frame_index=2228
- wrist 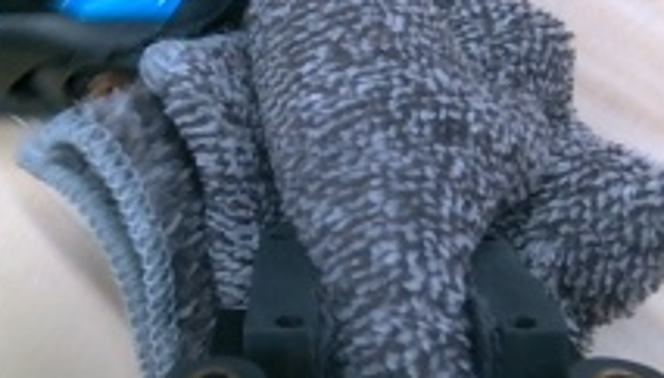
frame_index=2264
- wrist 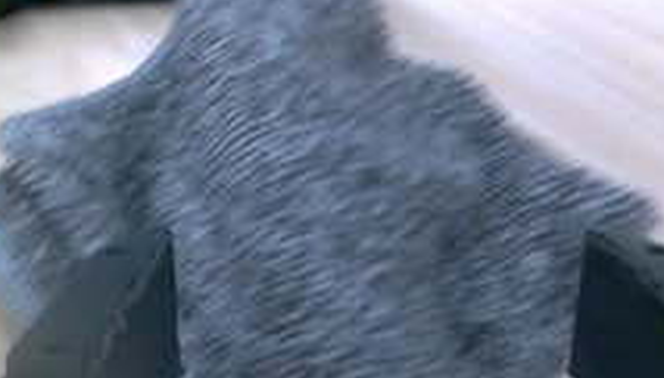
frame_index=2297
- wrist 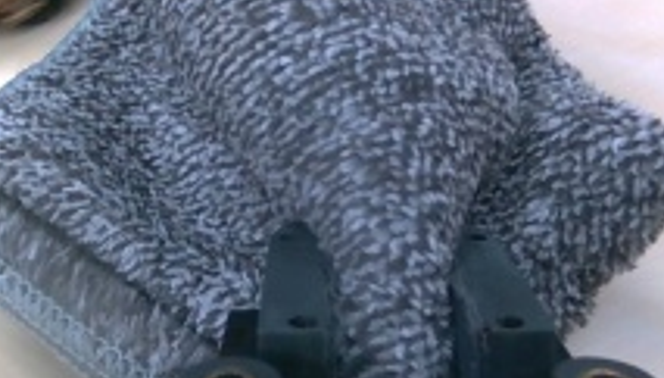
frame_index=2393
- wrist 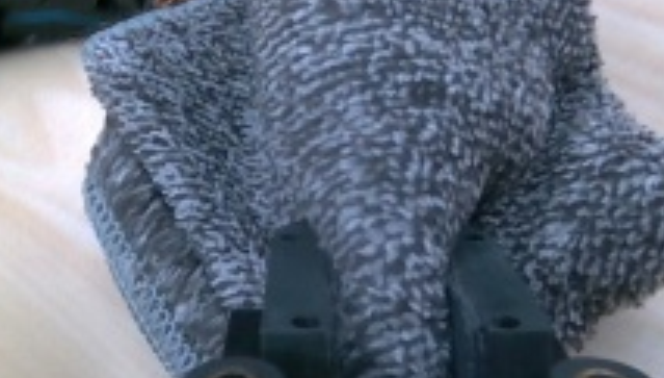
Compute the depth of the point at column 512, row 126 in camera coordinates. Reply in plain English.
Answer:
Around 3.8 inches.
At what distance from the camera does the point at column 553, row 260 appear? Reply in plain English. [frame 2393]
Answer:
Around 3.8 inches.
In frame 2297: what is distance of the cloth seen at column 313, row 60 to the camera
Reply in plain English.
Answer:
I'd say 3.9 inches.
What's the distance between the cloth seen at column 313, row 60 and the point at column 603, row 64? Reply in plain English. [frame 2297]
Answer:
About 3.7 inches.
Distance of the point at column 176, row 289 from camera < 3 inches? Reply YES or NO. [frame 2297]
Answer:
NO
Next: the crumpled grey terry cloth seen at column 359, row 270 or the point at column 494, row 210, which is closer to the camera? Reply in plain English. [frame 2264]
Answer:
I'd say the crumpled grey terry cloth seen at column 359, row 270.
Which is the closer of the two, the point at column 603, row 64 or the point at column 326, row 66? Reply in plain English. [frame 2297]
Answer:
I'd say the point at column 326, row 66.
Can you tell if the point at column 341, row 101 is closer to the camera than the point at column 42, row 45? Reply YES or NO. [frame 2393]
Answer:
YES
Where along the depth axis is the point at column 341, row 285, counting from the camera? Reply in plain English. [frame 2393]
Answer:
I'd estimate 3.4 inches.
